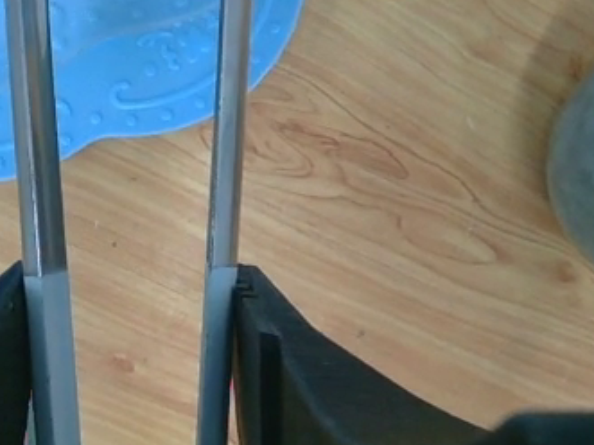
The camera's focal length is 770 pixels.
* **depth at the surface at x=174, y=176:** 29.0 centimeters.
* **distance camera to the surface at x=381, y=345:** 32.5 centimeters.
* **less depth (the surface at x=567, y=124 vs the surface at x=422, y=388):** The surface at x=567, y=124.
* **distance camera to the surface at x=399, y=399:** 8.7 centimeters.
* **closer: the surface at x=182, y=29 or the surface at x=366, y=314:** The surface at x=182, y=29.
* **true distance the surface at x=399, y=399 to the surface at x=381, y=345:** 24.1 centimeters.
